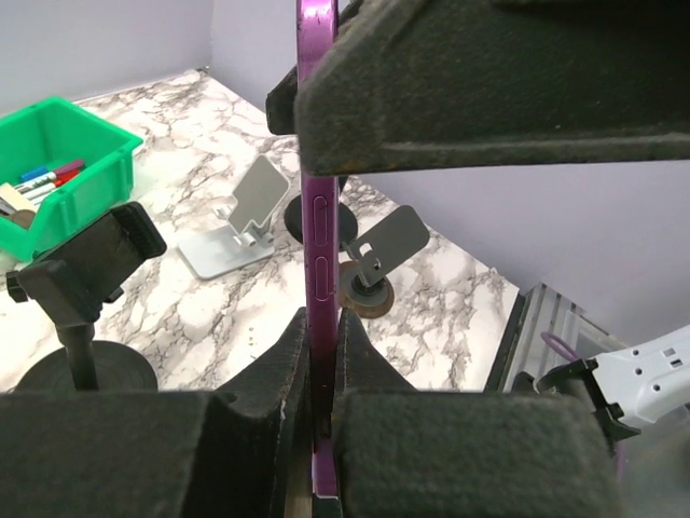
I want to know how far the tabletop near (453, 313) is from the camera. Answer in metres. 0.617 m from the camera.
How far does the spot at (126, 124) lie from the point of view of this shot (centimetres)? 62.8 cm from the camera.
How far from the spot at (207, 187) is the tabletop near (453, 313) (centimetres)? My estimate is 39.9 cm.
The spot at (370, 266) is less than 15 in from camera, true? No
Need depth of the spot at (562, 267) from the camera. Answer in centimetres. It's about 69.7 cm away.
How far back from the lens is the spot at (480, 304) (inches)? It's about 25.6 in away.
